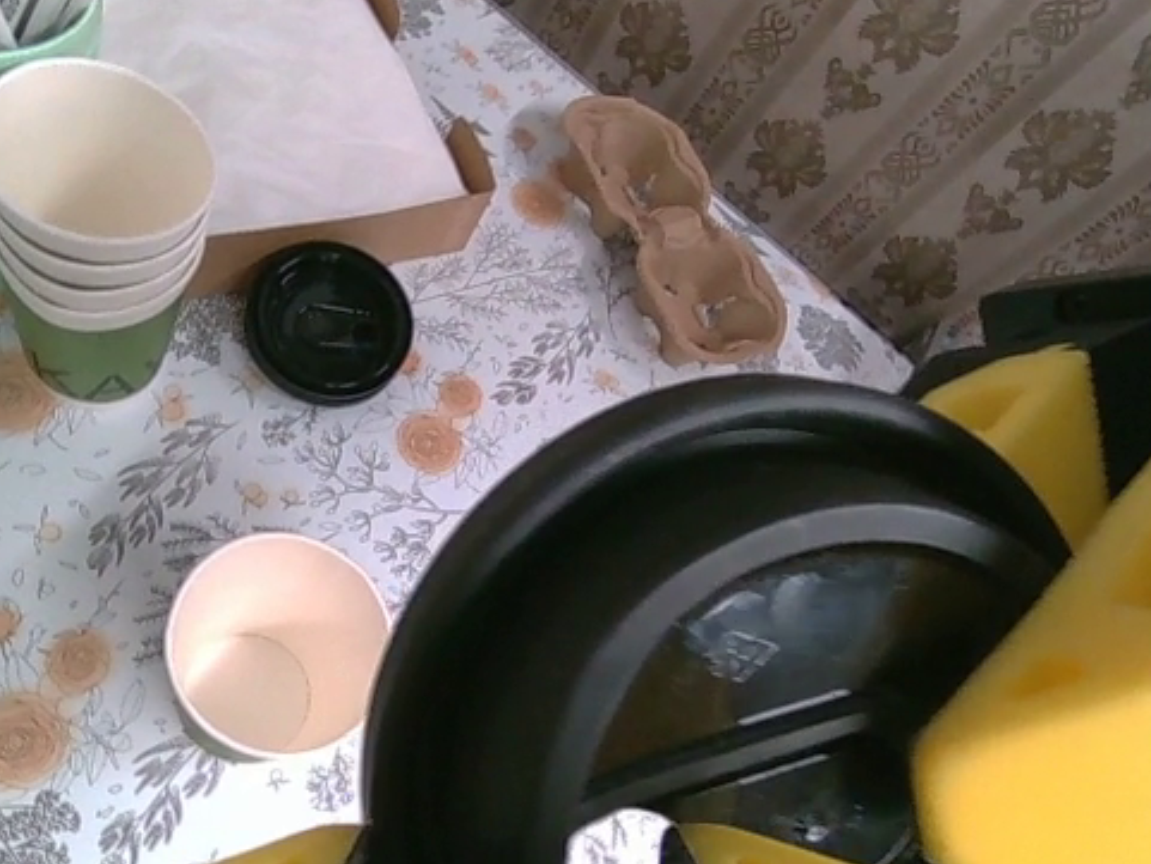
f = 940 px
A sideways reach starts at the brown pulp cup carrier and ends at the spare lid @ (329, 321). Which image direction is that, right or left? Left.
To push the brown pulp cup carrier away from the spare lid @ (329, 321), should I put my hand on the left or right side of the brown pulp cup carrier, as seen from the camera? Left.
With only the camera's flash as light, would the black lid @ (690, 621) receive less flash light than the brown pulp cup carrier? No.
If a robot asked for the item further left, in the camera's view, chose wrongly, which did it take, the black lid @ (690, 621) or the lone cup? The black lid.
Viewing this photo on a small screen that starts at the top and scrolls down, which of the brown pulp cup carrier or the black lid @ (690, 621) comes into view first? The brown pulp cup carrier.
Suppose the black lid @ (690, 621) and the spare lid @ (329, 321) were shifted, keeping their distances from the camera, so it looked straight through both. Which would be in front, the spare lid @ (329, 321) or the black lid @ (690, 621)? The black lid.
